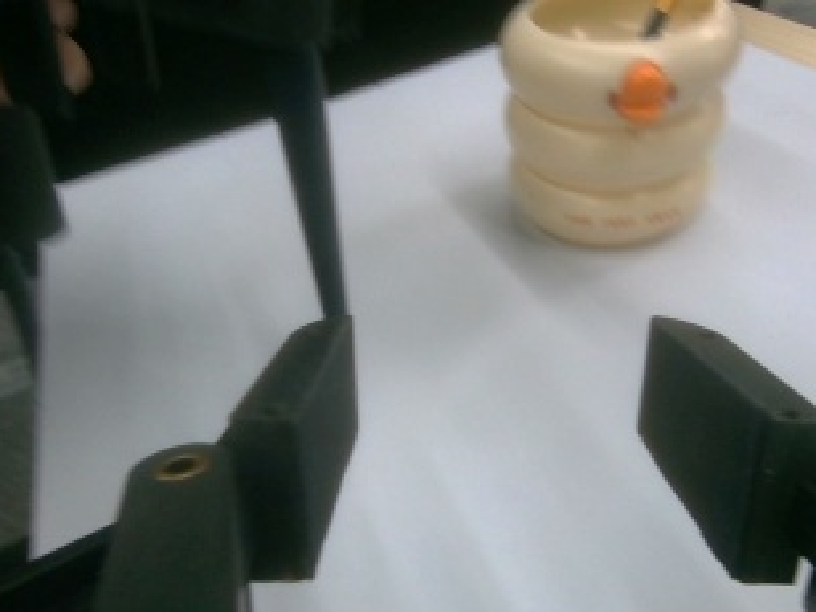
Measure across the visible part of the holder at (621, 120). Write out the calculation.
True size ≈ 9.5 cm
Edges: (507, 123), (721, 123)
Apparent size = 721 - 507 = 214 px
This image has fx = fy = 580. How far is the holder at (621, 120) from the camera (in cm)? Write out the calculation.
Depth = focal length * true size / apparent size = 580 * 9.5 / 214 = 25.7 cm
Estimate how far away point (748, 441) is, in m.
0.072
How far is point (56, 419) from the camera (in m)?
0.258
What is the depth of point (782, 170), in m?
0.314
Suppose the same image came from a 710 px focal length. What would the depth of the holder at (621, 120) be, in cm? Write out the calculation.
Depth = focal length * true size / apparent size = 710 * 9.5 / 214 = 31.5 cm
